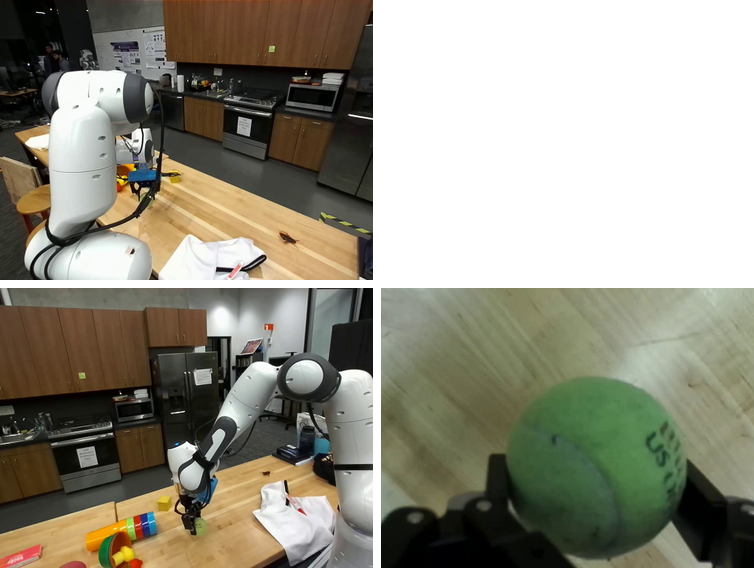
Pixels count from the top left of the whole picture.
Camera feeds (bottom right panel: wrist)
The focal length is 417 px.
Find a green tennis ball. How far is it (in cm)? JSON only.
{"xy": [594, 464], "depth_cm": 12.1}
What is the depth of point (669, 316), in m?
0.216
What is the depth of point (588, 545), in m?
0.130
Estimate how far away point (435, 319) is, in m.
0.211
